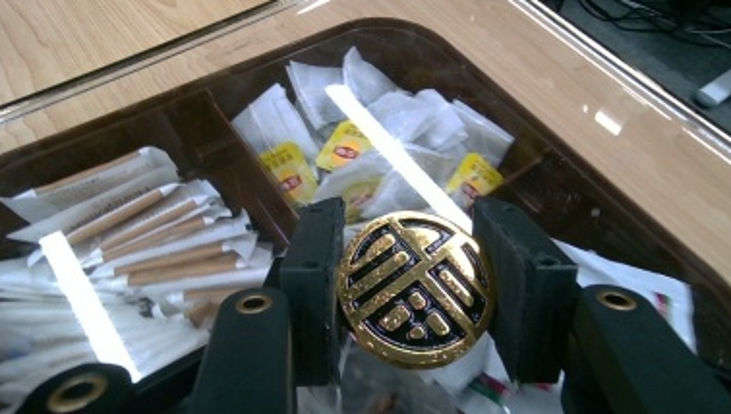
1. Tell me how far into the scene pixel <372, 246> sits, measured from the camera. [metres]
0.092 metres
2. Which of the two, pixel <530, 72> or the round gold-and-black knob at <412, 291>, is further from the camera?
Pixel <530, 72>
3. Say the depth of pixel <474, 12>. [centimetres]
36.1 centimetres
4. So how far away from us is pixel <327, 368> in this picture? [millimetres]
75 millimetres
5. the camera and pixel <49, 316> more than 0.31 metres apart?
No
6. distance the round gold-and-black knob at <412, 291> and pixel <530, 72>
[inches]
11.7 inches
